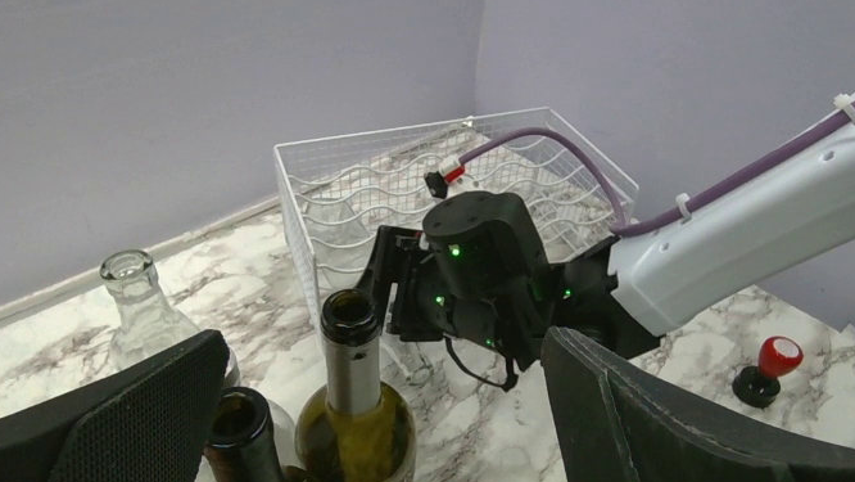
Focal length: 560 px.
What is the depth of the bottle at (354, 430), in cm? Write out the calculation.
Actual size ≈ 7.0 cm
Opposite edges: (297, 430), (415, 430)
Size in the image = 415 - 297 = 118 px
Depth = focal length × actual size / size in the image = 560 × 7.0 / 118 = 33.2 cm
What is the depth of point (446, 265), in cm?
39.2
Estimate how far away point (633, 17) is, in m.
0.740
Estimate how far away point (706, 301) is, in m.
0.341
